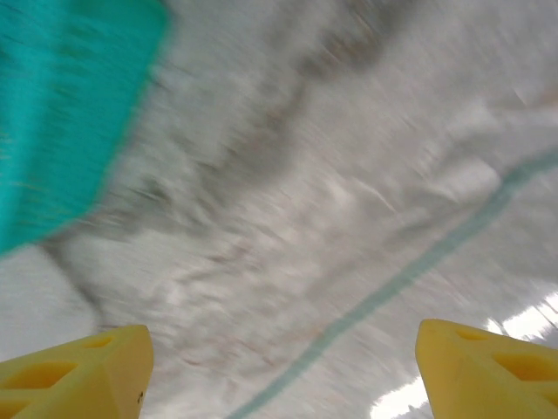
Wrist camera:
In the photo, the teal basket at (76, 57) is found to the left of the gripper.
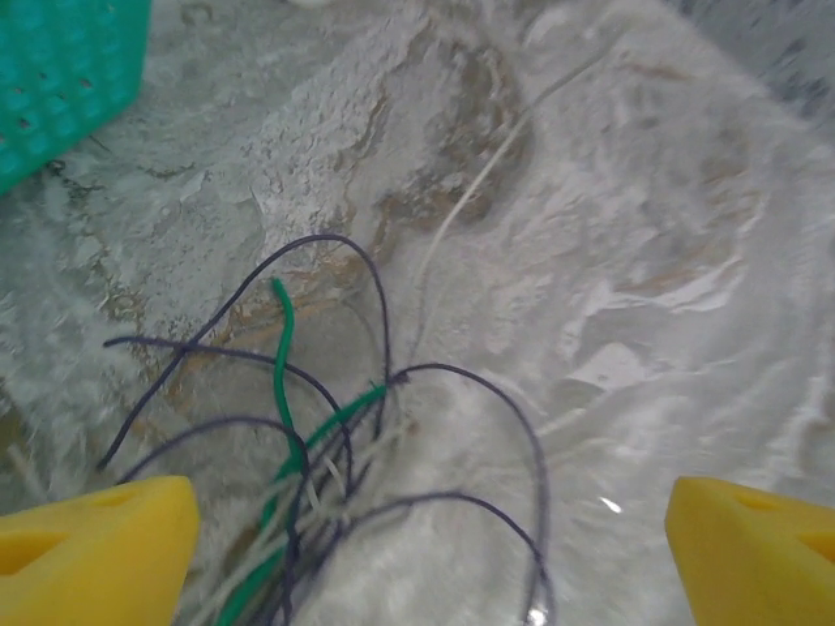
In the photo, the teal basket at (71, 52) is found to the left of the gripper.
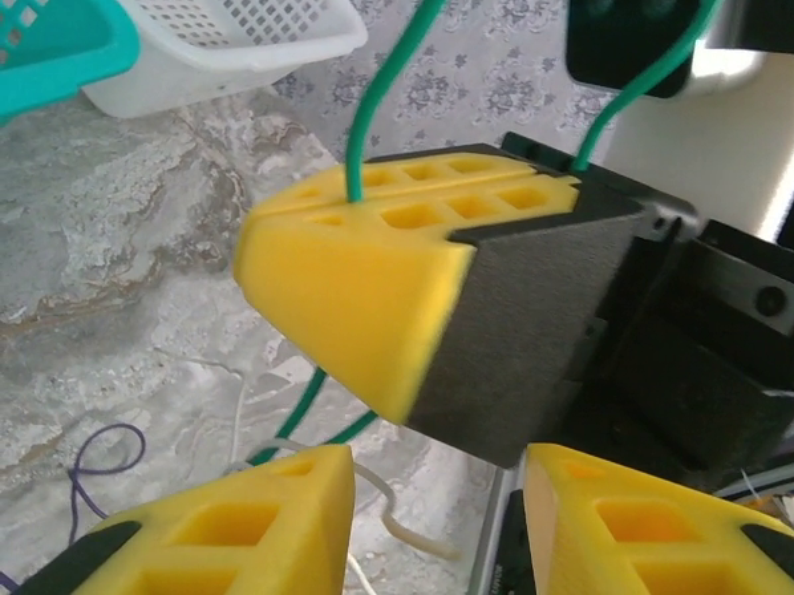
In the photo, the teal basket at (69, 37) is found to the left of the gripper.
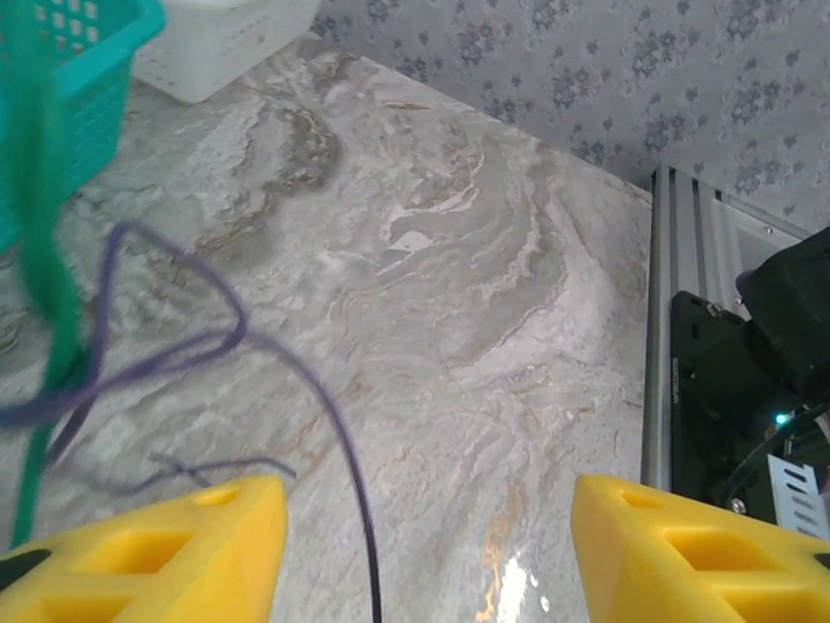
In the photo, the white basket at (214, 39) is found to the left of the gripper.
